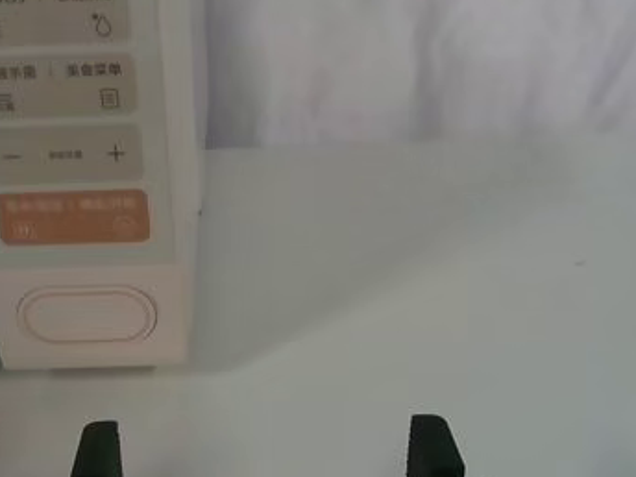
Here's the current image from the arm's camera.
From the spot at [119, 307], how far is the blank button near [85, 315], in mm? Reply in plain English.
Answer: About 15mm apart.
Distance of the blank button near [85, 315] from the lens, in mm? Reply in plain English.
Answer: I'd estimate 294mm.
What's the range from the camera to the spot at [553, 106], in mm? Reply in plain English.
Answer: Around 654mm.
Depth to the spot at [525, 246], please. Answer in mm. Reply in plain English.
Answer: I'd say 439mm.
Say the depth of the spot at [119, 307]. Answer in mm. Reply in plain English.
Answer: The camera is 293mm from the spot at [119, 307].
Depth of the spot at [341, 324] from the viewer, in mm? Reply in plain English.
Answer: It's roughly 367mm from the lens.
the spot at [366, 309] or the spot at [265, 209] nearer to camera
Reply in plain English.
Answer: The spot at [366, 309] is in front.
